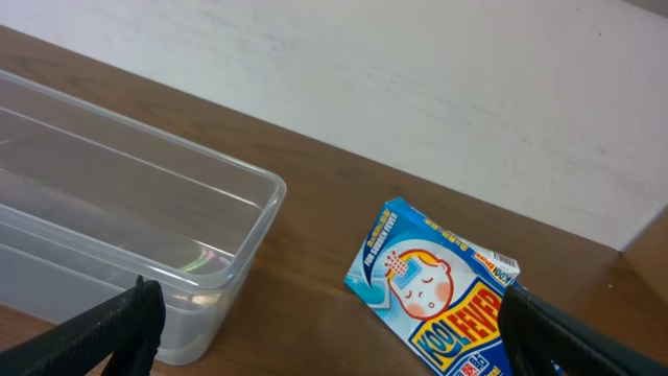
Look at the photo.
Q1. Quick one: depth of the container @ x=128, y=204?
A) 11.3cm
B) 19.1cm
C) 32.2cm
A1. C)

Q2. Estimate how far the container @ x=128, y=204 sits to the left or right of the gripper tips.
A) left by 19.5cm
B) right by 19.5cm
A2. A)

